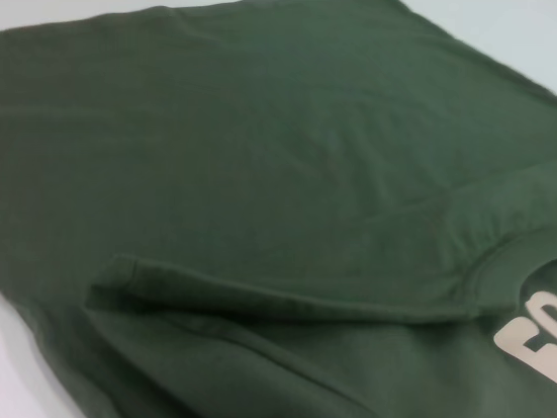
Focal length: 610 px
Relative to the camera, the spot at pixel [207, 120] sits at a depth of 15.7 inches.
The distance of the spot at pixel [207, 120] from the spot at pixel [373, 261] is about 5.8 inches.
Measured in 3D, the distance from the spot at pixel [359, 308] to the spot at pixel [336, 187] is 3.9 inches.
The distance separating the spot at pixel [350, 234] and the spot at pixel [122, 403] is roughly 6.2 inches.
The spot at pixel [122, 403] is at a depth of 9.4 inches.
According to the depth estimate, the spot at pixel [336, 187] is 14.7 inches from the camera.
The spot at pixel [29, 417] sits 9.0 inches from the camera.
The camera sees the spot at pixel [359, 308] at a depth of 11.5 inches.
